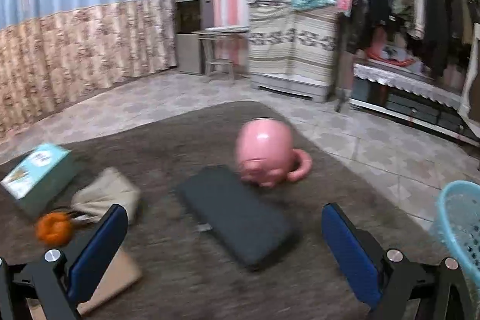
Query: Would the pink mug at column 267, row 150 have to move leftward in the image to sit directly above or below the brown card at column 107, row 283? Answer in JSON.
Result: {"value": "yes"}
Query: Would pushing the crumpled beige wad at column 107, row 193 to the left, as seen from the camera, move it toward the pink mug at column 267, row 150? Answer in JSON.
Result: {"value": "no"}
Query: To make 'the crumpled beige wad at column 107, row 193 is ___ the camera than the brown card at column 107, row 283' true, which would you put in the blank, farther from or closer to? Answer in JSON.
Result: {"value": "farther from"}
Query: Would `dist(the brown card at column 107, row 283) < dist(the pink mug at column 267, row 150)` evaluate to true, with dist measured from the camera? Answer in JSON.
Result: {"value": "yes"}
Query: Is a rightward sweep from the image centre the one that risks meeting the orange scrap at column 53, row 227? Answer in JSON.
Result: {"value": "no"}
